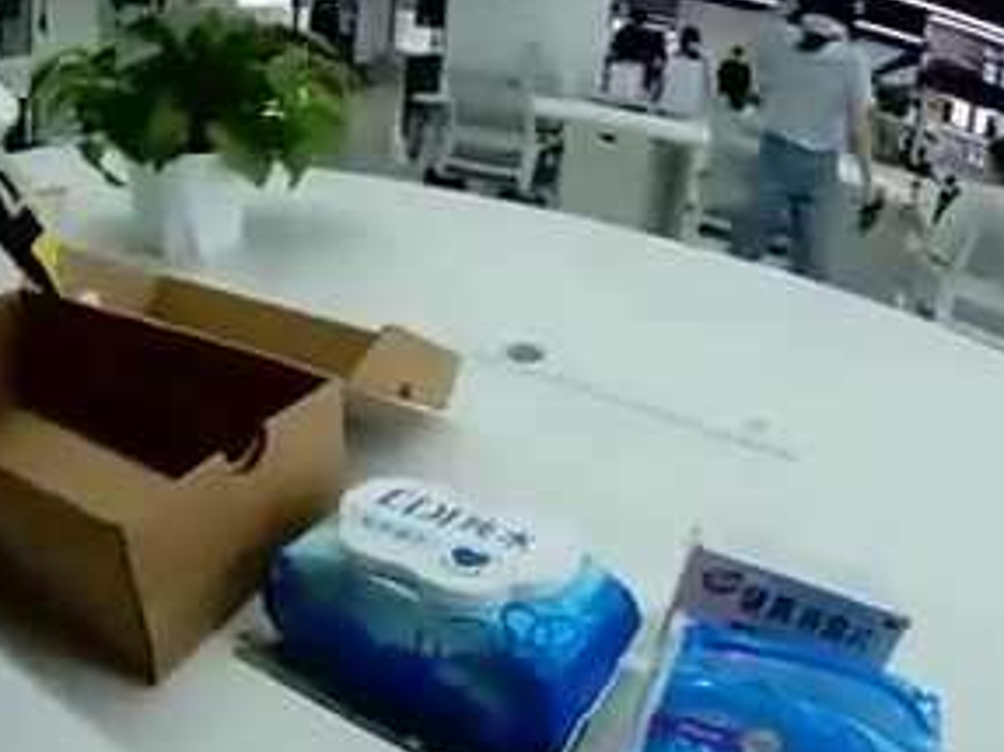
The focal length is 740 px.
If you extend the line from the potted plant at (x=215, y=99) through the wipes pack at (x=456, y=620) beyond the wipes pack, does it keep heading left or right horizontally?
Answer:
right
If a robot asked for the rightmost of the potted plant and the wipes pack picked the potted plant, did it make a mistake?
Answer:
yes
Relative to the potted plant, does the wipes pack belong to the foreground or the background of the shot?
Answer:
the foreground
